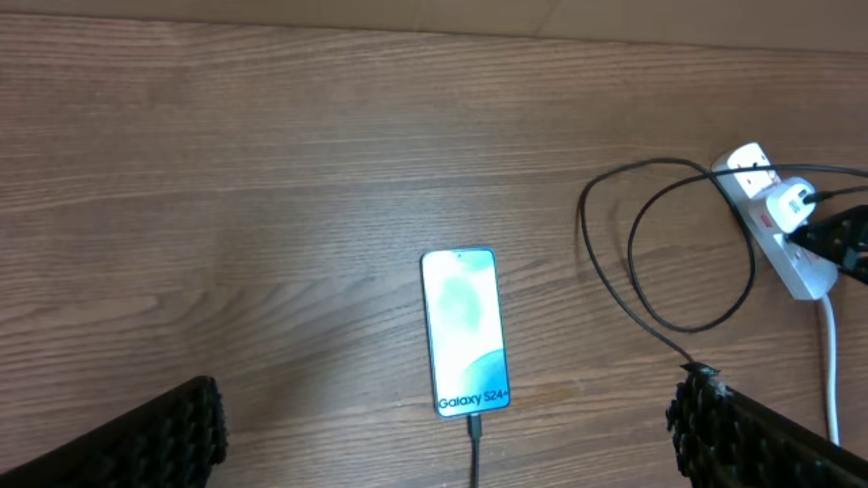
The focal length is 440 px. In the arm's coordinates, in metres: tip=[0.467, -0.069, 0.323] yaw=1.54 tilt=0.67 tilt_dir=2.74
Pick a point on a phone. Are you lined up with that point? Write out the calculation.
Phone: pixel (459, 270)
Where the gripper would land if it went straight down: (336, 335)
Gap right in the picture ≈ 0.115 m
Gap up in the picture ≈ 0.063 m
Picture right, in the arm's axes = (cos(yaw), sin(yaw)) = (cos(1.54), sin(1.54)) = (0.031, 1.000)
Picture up, in the arm's axes = (-sin(yaw), cos(yaw)) = (-1.000, 0.031)
Move = gap right · picture right + gap up · picture up = 0.115 · (0.031, 1.000) + 0.063 · (-1.000, 0.031) = (-0.059, 0.117) m
Goal = tip + move = (0.467, -0.069) + (-0.059, 0.117) = (0.408, 0.048) m
Length of the move = √((-0.059)² + 0.117²) = 0.131 m
Lined up (within 0.02 m)? 0.131 ≥ 0.02, so no
